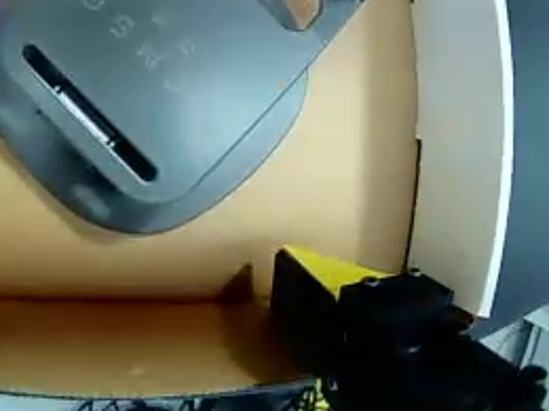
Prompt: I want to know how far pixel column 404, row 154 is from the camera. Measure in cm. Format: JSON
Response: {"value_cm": 13.7}

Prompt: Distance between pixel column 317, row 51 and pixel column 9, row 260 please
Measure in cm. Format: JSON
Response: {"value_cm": 9.4}

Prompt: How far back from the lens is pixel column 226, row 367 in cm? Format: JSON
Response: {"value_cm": 9.8}

